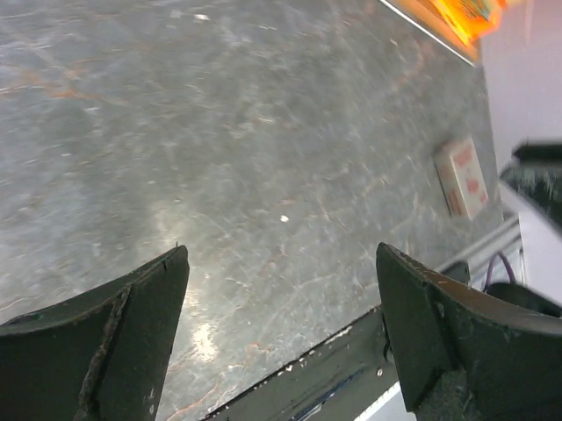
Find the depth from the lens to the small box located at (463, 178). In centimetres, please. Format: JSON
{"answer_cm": 50.0}
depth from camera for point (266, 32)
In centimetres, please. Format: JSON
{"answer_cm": 34.4}
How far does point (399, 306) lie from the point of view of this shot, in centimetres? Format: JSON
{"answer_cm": 12.1}
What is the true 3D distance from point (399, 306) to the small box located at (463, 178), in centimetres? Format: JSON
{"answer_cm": 44.5}
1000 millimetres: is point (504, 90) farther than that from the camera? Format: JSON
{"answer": false}
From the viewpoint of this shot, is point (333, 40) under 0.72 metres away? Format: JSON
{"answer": true}
